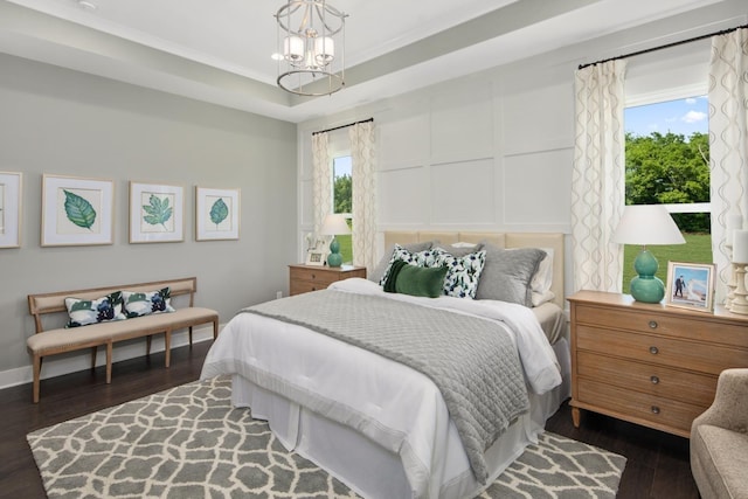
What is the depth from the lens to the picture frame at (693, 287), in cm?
227.5
